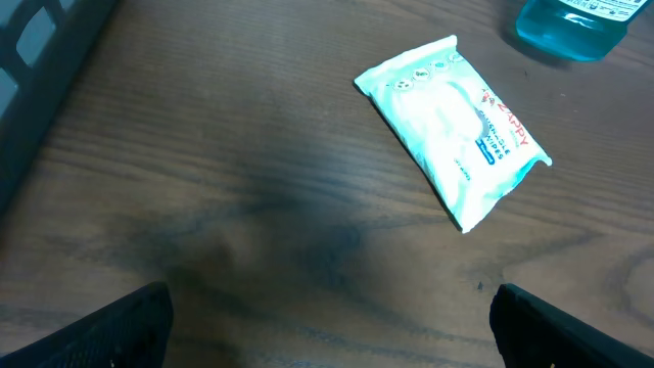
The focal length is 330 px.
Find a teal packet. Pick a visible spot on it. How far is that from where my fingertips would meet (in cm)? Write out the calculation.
Where the fingertips would meet: pixel (326, 302), depth ≈ 9.5 cm
Teal packet: pixel (475, 151), depth ≈ 20.3 cm
Ahead = object depth - fingertip depth = 20.3 - 9.5 = 10.8 cm
Right of the fingertips ≈ 9.1 cm
Down from the fingertips ≈ -5.4 cm
Distance = √(ahead² + right² + down²) = √(10.8² + 9.1² + (-5.4)²) = 15.1 cm
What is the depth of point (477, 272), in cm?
20.9
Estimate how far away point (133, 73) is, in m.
0.21
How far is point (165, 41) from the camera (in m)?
0.22
